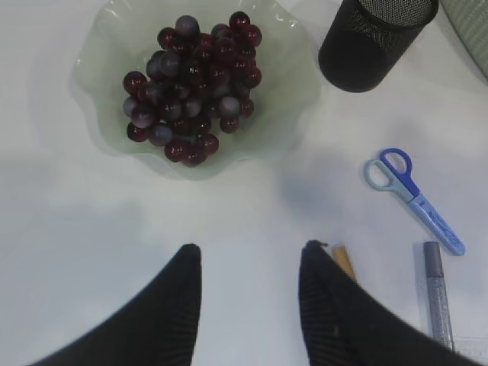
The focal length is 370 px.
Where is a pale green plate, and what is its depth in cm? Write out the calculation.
Position in the image: (120, 42)
Edges: (82, 89), (320, 89)
Size in the image = 320 - 82 = 238 px
Real size ≈ 21.3 cm
Distance from the camera = focal length × real size / size in the image = 370 × 21.3 / 238 = 33.1 cm
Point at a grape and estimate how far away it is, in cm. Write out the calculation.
Position in the image: (133, 80)
Edges: (126, 91), (140, 72)
Size in the image = √((140 - 126)² + (91 - 72)²) = 24 px
Real size ≈ 1.8 cm
Distance from the camera = focal length × real size / size in the image = 370 × 1.8 / 24 = 27.8 cm
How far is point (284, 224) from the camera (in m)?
0.356
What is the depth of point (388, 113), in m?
0.420
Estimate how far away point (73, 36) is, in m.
0.405
